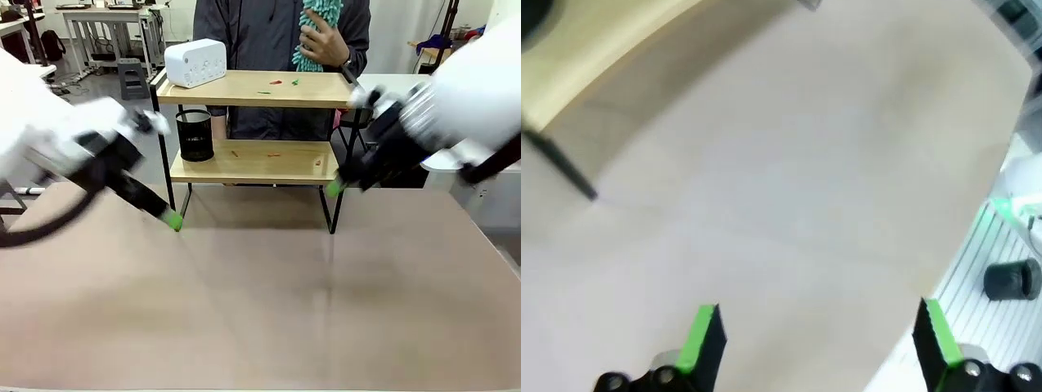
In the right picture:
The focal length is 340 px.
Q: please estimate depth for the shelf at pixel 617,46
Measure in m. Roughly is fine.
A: Around 0.21 meters.
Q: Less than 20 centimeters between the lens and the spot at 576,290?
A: No.
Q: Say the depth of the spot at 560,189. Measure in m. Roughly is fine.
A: Around 0.34 meters.
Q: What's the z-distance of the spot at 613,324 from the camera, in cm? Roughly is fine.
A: Around 32 centimeters.
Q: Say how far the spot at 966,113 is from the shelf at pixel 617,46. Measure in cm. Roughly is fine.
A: Around 58 centimeters.
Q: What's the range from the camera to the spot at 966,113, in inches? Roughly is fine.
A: Around 22 inches.
